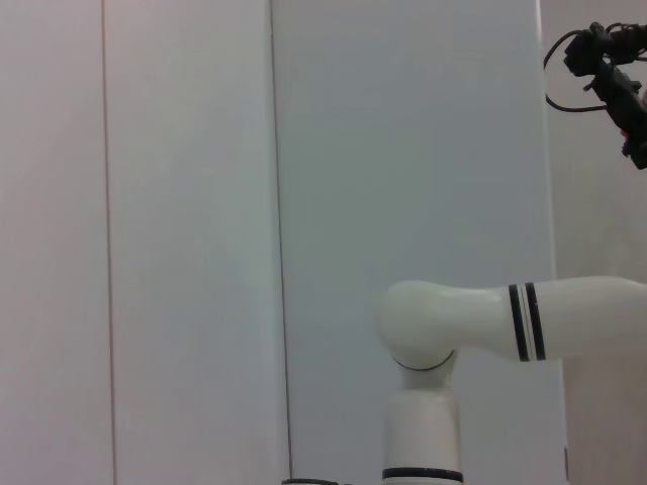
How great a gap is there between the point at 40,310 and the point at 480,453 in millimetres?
581

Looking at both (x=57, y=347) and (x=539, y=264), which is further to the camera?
(x=539, y=264)

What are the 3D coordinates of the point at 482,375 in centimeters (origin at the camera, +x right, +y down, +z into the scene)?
(21.8, 17.2, 81.6)

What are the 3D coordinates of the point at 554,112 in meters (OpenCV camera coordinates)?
(0.624, -0.349, 1.632)

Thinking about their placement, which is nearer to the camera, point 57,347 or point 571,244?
point 57,347

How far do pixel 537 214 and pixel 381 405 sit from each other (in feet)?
1.09

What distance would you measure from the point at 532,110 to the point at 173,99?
45.6 cm

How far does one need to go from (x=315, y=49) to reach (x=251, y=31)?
0.317 feet

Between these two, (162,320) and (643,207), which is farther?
(643,207)

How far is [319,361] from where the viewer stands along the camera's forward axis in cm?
87.8

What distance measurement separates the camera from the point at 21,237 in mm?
492

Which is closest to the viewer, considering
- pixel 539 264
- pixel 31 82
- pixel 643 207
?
pixel 31 82

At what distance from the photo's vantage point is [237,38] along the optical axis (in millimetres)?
829

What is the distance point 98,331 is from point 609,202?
1.40 metres

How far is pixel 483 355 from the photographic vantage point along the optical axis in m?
0.81

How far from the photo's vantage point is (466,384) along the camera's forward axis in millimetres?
822

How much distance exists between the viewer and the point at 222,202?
765 millimetres

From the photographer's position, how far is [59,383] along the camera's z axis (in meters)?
0.52

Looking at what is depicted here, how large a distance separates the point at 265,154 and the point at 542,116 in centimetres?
37.3

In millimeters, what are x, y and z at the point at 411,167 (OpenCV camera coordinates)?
(131, -108, 850)

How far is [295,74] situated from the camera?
0.91 metres

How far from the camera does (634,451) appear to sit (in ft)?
5.11

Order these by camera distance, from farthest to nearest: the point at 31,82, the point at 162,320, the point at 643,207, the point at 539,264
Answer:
1. the point at 643,207
2. the point at 539,264
3. the point at 162,320
4. the point at 31,82
